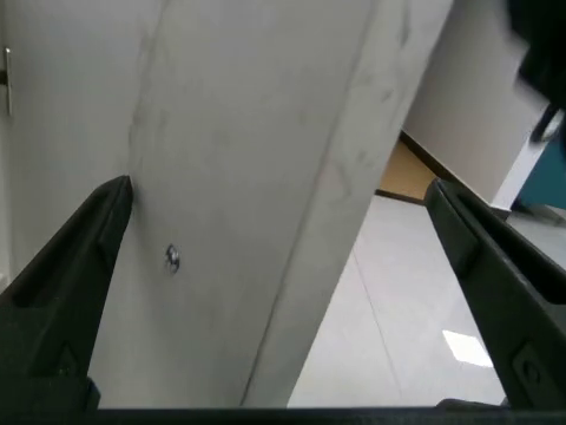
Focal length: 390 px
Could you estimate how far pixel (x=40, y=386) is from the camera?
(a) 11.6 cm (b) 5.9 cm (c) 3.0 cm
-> b
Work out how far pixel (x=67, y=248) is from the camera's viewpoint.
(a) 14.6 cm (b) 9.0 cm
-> b
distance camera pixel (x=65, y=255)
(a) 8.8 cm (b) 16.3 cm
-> a
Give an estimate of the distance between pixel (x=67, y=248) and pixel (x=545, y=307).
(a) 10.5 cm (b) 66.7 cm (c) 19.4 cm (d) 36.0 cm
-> a
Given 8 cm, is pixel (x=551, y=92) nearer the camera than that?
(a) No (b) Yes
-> a
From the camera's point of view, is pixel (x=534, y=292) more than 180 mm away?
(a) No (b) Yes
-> a
